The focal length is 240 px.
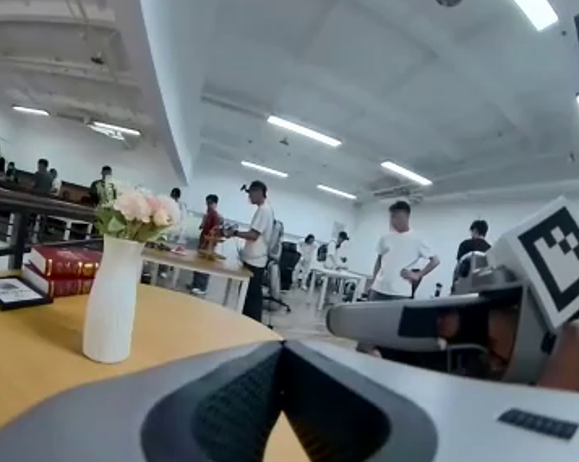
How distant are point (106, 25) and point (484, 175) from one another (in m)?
6.41

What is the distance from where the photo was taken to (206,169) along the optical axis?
17.376ft

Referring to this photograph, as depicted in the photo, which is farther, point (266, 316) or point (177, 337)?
point (266, 316)

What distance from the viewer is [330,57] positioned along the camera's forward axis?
8.935ft

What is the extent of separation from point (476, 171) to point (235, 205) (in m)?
4.91

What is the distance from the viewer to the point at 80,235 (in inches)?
115.63

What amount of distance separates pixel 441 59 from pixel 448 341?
3.48m

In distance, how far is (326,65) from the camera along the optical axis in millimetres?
2869

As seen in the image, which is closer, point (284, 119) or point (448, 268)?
point (284, 119)

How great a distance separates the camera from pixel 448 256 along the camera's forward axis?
14.290 ft

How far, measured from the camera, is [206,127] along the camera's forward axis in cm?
475.3

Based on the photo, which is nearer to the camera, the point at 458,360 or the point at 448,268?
the point at 458,360

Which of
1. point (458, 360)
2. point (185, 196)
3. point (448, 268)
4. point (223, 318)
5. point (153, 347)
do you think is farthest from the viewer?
point (185, 196)

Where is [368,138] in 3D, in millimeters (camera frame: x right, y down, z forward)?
(1543, -1778, 4452)

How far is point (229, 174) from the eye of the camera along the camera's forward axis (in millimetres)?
5377

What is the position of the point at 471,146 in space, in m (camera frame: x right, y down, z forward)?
(3.407, -1.555, 3.880)

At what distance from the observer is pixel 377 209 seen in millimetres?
5674

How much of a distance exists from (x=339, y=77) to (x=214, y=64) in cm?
180.4

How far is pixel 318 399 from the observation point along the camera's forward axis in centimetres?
7.9

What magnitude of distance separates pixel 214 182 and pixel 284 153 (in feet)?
5.67

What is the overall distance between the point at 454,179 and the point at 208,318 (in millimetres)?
5292

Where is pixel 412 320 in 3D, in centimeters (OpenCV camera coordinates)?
(7.9, 5.7, 14.4)

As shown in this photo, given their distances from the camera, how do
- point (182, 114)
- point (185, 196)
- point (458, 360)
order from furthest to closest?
point (185, 196), point (182, 114), point (458, 360)
